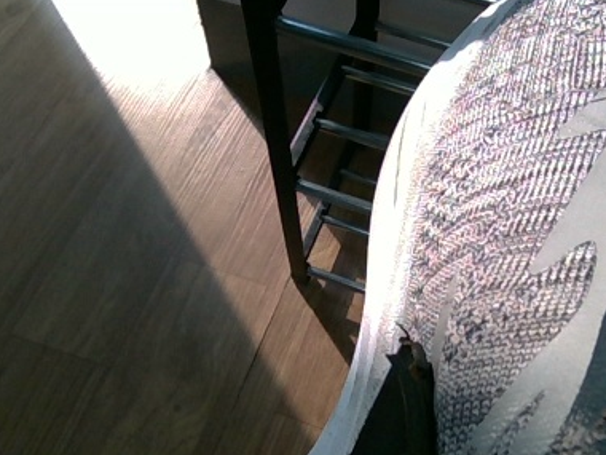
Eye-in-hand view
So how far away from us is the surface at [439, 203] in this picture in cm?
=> 11
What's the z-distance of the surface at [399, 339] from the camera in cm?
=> 10
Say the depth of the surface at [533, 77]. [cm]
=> 12
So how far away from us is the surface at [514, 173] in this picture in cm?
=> 10
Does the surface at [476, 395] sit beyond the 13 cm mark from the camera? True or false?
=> false
